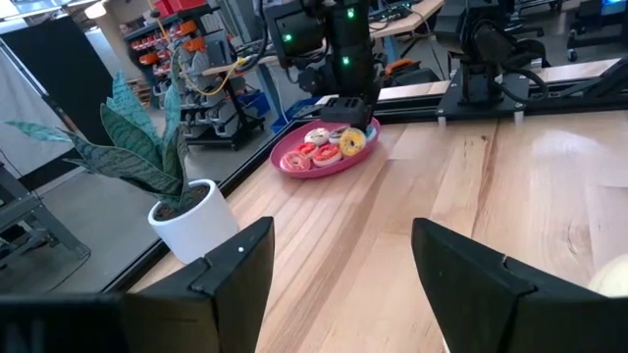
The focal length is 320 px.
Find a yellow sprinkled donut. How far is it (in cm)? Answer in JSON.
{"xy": [351, 143], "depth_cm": 51.6}
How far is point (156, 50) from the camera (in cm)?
312.9
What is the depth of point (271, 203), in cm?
49.1
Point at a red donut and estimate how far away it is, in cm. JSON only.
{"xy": [295, 162], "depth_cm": 52.9}
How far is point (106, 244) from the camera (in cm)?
243.8
